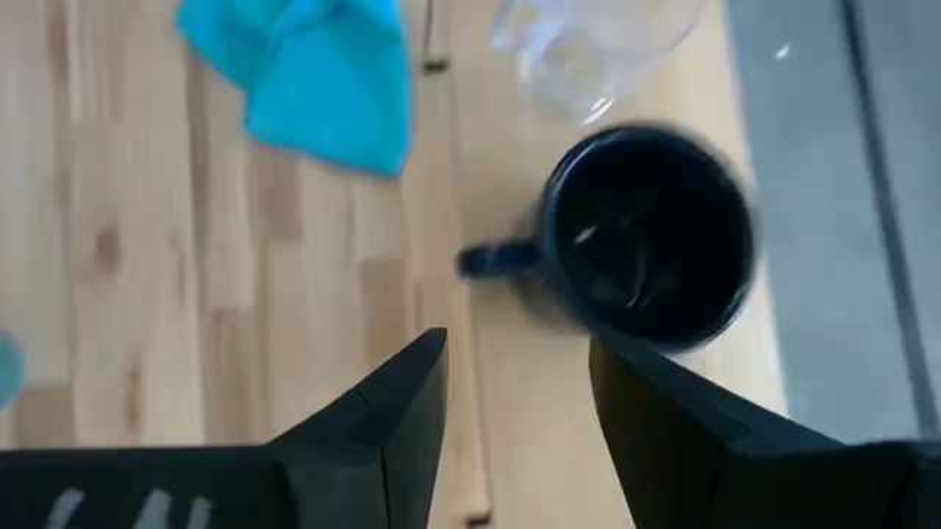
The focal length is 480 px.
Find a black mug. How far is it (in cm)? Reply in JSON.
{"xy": [638, 252], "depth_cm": 27.0}
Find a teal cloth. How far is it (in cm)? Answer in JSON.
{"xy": [312, 56], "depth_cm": 40.2}
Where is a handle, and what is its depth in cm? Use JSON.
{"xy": [502, 259], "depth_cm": 21.3}
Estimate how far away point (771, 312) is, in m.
0.315
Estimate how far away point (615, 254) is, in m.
0.286
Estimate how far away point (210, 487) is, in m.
0.034
